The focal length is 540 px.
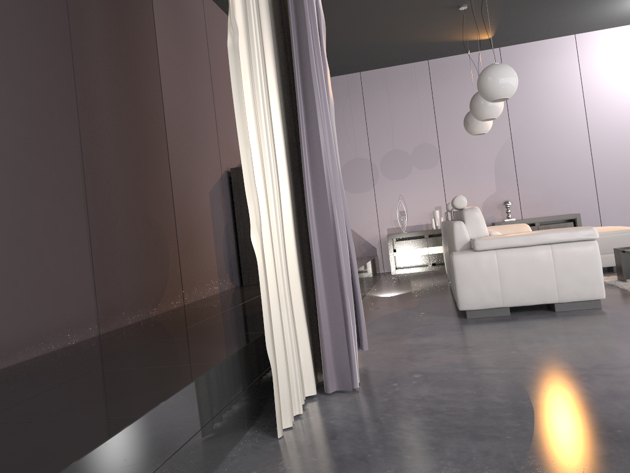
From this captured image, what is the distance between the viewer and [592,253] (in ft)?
11.6

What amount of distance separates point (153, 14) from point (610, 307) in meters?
3.72

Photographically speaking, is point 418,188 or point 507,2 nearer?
point 507,2

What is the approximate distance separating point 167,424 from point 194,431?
6.8 inches

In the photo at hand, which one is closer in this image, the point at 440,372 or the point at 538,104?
the point at 440,372

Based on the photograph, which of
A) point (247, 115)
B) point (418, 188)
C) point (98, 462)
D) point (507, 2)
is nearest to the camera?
point (98, 462)

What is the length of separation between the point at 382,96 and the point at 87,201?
5.84 m

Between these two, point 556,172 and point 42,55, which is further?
point 556,172

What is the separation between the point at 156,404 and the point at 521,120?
7.25 metres

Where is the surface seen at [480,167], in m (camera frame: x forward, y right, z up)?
(7.75, 2.35, 0.59)

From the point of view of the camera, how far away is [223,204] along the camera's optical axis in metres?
4.81

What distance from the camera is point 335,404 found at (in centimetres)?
222

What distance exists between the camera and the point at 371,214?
8059mm

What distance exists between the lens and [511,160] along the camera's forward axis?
7.66 metres

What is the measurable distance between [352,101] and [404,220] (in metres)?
1.95

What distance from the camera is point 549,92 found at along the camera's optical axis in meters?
7.57

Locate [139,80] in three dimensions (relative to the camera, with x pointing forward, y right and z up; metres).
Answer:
(3.60, -1.16, 0.85)

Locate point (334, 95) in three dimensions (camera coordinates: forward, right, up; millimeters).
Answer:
(8199, 301, 1719)

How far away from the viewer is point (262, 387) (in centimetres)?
223

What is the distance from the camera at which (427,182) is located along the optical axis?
7893 mm

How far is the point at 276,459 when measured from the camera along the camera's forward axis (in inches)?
68.3

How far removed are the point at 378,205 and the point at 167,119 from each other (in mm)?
4600

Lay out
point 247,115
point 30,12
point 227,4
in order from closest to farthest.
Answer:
point 247,115
point 30,12
point 227,4
